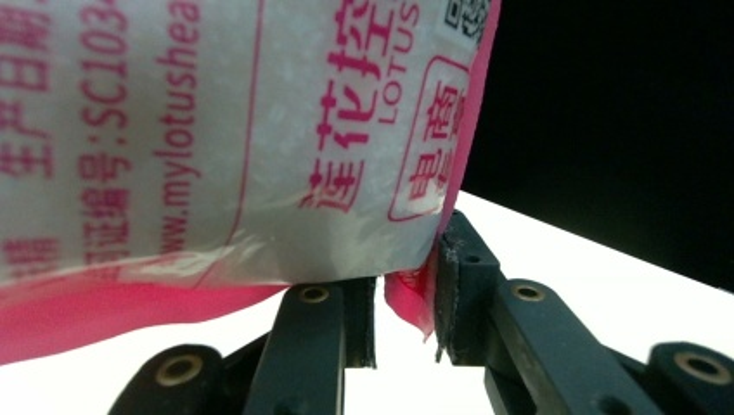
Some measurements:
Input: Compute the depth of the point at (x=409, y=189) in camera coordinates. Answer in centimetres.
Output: 7.3 cm.
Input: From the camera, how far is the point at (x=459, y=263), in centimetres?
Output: 7.5 cm from the camera.
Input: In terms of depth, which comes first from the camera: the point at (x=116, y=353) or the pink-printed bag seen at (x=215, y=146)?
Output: The closer one is the pink-printed bag seen at (x=215, y=146).
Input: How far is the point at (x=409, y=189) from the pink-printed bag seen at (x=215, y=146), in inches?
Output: Around 1.4 in.
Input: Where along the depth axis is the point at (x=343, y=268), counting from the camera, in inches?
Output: Estimated at 3.0 in.
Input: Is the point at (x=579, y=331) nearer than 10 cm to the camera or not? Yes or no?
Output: Yes.
